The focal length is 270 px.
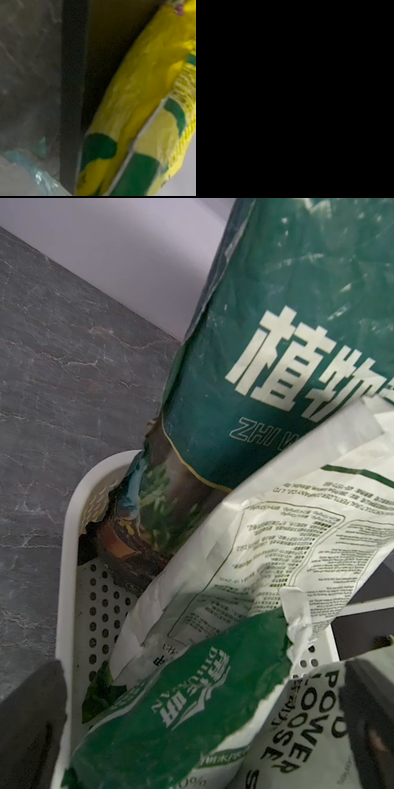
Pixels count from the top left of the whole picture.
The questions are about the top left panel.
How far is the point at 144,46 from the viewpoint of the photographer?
108 millimetres

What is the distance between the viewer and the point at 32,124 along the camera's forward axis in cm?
10.9

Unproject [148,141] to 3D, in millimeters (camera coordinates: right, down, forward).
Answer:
(16, 12, 85)

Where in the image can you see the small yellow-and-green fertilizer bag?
(156, 102)

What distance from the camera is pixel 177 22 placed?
0.368ft

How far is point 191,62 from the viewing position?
0.102 m

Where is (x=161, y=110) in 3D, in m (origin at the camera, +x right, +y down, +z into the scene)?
(0.021, 0.003, 0.090)

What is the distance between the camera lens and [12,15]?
7.4cm

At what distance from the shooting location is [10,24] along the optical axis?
0.075 metres

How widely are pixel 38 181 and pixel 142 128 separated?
7.3 cm

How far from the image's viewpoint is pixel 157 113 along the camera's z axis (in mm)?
89

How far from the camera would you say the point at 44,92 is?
0.105 m
